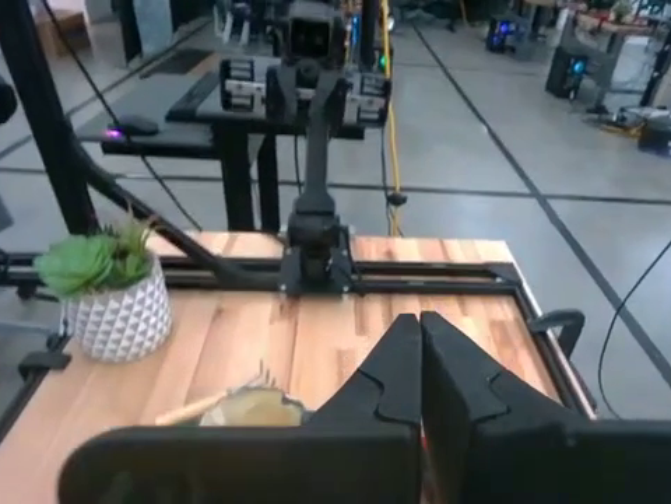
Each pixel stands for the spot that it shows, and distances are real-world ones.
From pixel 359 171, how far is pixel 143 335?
8.679ft

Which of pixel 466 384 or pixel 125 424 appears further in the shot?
pixel 125 424

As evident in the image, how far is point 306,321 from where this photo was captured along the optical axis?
2.451 ft

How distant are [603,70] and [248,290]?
5119 mm

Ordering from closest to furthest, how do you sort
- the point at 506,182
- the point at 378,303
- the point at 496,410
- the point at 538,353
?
the point at 496,410, the point at 538,353, the point at 378,303, the point at 506,182

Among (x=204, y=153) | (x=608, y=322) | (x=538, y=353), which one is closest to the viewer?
(x=538, y=353)

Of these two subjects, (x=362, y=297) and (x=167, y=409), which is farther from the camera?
(x=362, y=297)

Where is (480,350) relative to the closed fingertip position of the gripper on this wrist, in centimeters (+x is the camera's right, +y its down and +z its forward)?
(0.6, -0.1, -2.6)

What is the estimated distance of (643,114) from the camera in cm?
403.3

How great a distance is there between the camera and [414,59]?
236.97 inches

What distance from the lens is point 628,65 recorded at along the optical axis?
4.743 metres

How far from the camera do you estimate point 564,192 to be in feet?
9.999

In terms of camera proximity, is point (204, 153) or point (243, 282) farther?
point (204, 153)

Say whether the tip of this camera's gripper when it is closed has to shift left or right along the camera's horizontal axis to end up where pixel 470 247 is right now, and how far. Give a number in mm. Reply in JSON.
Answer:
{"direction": "right", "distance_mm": 263}

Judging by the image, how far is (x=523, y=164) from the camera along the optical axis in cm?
340.4

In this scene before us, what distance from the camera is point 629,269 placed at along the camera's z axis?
2327 mm

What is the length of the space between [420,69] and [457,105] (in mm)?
1394

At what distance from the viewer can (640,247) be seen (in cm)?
250.9

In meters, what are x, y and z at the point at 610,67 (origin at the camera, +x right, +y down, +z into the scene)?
(2.846, -1.907, 4.437)

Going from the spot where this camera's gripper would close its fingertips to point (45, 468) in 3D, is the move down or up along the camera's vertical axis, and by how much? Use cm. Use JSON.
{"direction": "down", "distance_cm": 22.8}

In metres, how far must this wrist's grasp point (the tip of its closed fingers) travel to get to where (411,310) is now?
0.681

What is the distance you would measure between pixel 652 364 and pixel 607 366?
20.2 cm

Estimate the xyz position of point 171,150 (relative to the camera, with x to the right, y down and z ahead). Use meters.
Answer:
(-0.410, -0.255, 1.183)

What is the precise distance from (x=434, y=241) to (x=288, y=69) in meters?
0.560

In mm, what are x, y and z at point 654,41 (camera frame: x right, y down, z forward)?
(3093, -2041, 4103)

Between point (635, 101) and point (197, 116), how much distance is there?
5.038 meters

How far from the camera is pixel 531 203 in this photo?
9.520 feet
